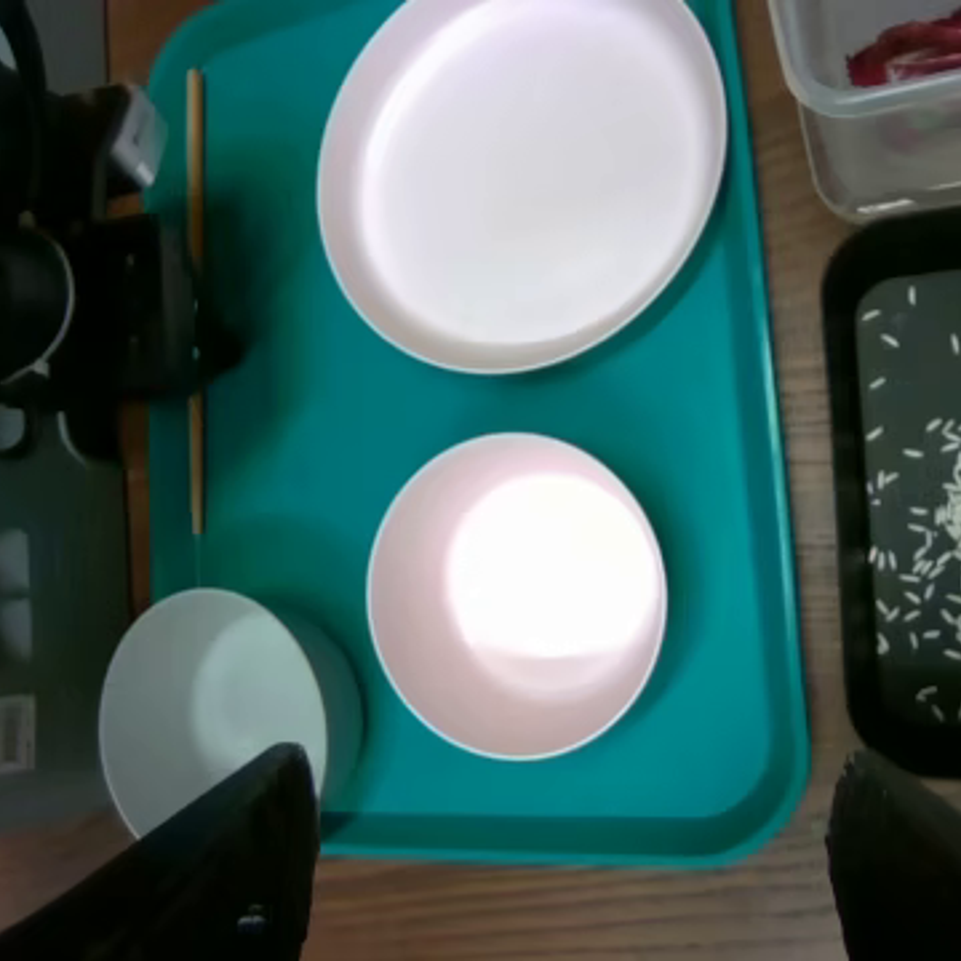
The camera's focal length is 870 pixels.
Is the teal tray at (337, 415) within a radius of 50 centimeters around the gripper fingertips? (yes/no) Yes
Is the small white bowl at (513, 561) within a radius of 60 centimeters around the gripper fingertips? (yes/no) Yes
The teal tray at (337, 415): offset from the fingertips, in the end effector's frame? Left 11.1 centimeters, down 7.2 centimeters, forward 31.0 centimeters
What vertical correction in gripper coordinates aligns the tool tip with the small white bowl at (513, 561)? Down 10.9 centimeters
